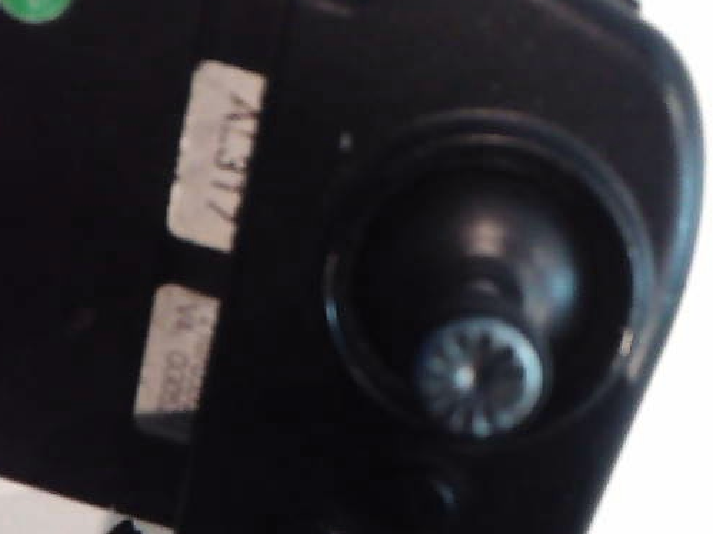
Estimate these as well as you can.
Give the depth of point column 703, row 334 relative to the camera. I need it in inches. 4 in
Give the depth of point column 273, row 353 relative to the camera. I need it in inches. 3 in
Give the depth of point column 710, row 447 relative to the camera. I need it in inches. 4 in
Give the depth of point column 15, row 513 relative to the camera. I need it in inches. 5 in
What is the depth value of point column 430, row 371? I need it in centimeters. 6 cm
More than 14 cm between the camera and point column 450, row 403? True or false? false
